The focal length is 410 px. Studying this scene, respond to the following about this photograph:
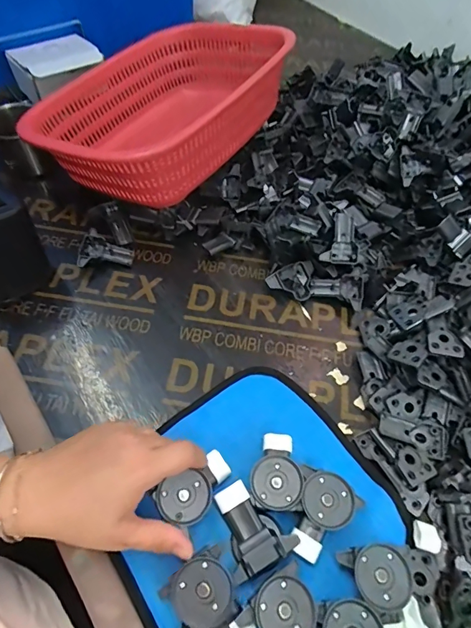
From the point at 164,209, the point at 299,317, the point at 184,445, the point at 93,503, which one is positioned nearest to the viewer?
the point at 93,503

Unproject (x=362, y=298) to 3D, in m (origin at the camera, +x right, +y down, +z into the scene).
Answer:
(0.143, -0.018, 0.460)

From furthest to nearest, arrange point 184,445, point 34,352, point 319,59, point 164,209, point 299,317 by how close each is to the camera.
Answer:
point 319,59
point 164,209
point 299,317
point 34,352
point 184,445

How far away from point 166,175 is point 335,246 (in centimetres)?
20.8

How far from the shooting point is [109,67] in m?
0.56

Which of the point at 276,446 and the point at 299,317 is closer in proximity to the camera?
the point at 276,446

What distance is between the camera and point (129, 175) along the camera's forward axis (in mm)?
436

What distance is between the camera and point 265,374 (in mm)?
417

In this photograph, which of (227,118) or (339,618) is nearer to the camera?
(339,618)

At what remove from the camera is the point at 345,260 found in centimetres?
48.8

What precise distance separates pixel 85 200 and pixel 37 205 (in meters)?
0.07

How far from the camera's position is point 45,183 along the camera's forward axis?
1.875 ft

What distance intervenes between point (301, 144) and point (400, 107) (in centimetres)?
13.9

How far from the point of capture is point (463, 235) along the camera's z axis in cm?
48.2

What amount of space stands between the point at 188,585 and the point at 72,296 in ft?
1.01

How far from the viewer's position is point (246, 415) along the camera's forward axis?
393 mm

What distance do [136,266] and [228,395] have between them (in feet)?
0.63

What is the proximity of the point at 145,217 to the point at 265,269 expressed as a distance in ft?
0.54

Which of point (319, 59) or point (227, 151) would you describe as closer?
point (227, 151)

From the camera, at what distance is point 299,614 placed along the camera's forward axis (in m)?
0.29

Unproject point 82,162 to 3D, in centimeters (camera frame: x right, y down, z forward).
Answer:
(-16.3, -16.1, 43.7)

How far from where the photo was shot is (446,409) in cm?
40.1

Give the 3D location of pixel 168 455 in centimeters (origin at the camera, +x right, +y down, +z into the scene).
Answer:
(-4.9, 10.4, 30.2)
